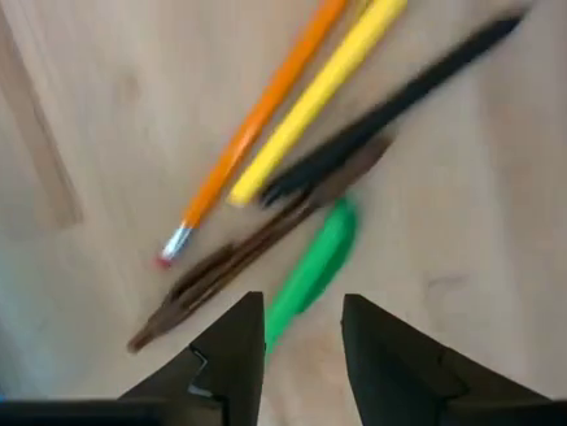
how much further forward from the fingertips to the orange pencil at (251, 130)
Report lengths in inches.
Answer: 3.5 inches
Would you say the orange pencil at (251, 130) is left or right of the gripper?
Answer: Left
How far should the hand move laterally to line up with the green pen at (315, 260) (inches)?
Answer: 0.5 inches right
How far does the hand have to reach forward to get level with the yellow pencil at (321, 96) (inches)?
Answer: 3.8 inches
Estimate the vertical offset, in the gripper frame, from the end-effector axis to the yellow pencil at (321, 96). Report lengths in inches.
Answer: 2.0 inches up
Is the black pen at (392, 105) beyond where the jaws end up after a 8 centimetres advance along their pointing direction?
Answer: Yes
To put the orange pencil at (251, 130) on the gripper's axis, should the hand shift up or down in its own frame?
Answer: Up
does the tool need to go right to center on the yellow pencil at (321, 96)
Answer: Yes
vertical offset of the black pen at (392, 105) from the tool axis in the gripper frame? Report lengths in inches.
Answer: 1.8 inches up
